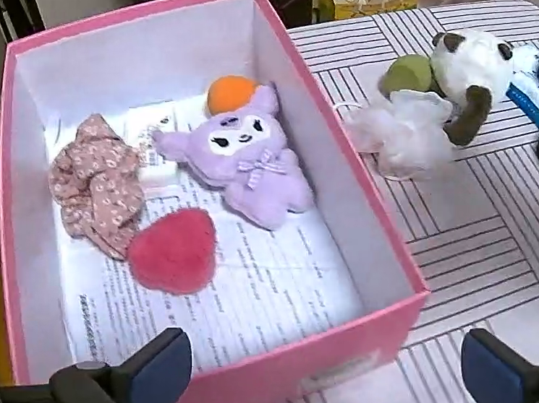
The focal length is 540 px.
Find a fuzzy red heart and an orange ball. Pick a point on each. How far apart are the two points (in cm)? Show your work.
Fuzzy red heart: pixel (172, 253), depth ≈ 33.4 cm
Orange ball: pixel (228, 93), depth ≈ 41.4 cm
Difference in the image plane ≈ 12.1 cm
Depth difference = 41.4 - 33.4 = 8.0 cm
Distance = √(difference in the image plane² + depth difference²) = √(12.1² + 8.0²) = 14.5 cm
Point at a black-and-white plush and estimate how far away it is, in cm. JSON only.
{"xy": [469, 61], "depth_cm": 41.8}
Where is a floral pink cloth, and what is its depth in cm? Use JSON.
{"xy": [96, 191], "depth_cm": 33.2}
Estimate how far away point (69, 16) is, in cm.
99.4
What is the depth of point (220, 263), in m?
0.37
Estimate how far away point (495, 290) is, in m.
0.37
